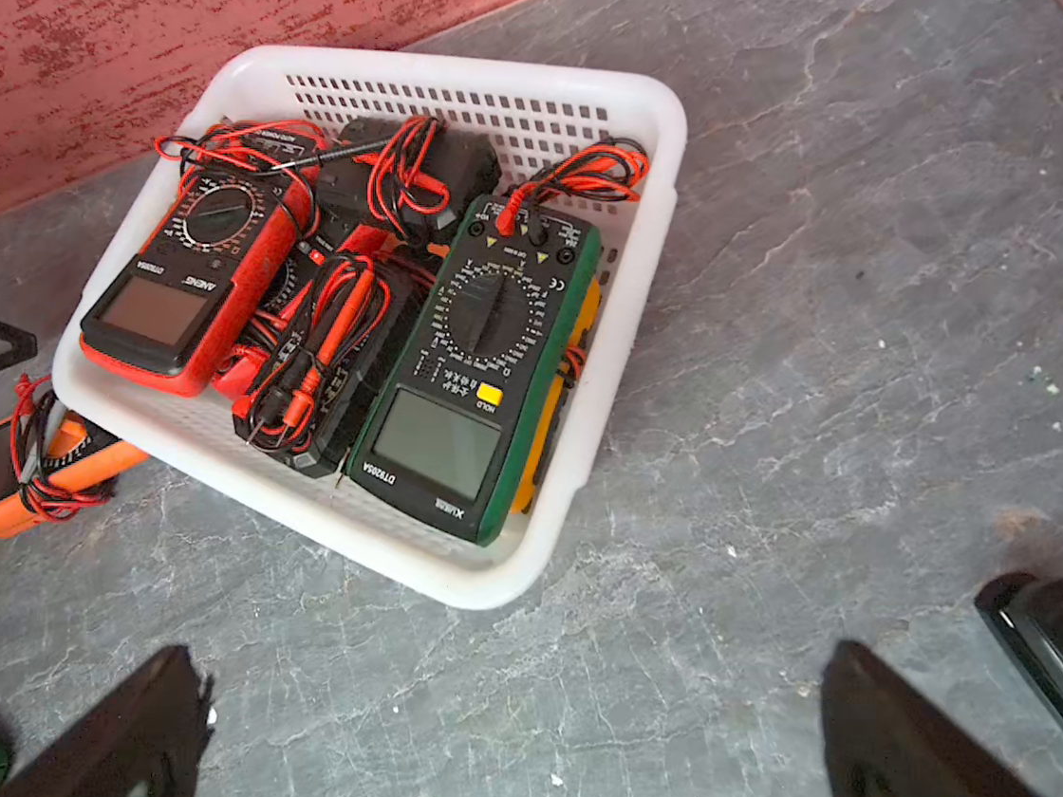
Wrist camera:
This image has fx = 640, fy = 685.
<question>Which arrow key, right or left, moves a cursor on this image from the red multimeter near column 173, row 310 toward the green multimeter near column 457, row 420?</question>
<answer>right</answer>
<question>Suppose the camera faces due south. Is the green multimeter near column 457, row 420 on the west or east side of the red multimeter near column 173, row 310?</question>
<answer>west</answer>
